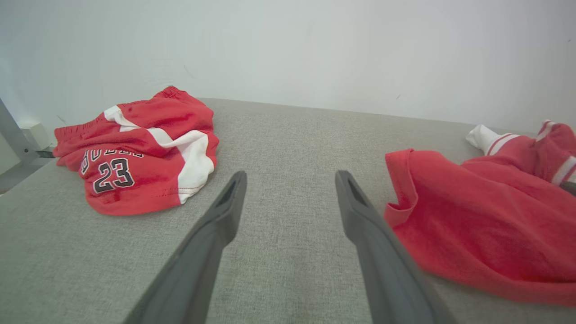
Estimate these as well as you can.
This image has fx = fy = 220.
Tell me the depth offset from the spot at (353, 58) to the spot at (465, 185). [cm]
Roughly -39.4 centimetres
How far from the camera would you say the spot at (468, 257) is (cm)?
Roughly 15.6 centimetres
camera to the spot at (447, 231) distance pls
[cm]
Roughly 16.6 centimetres
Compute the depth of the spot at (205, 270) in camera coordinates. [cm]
Roughly 6.6 centimetres
